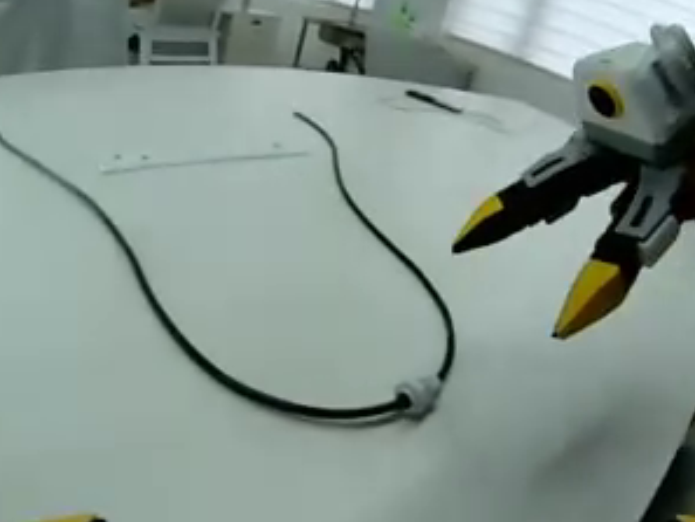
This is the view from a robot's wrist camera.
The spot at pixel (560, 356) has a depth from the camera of 15.6 inches.
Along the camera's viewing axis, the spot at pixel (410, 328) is 15.1 inches out.
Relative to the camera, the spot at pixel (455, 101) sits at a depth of 59.0 inches.
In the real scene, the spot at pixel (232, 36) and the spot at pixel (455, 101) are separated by 98.4 inches, point to point.
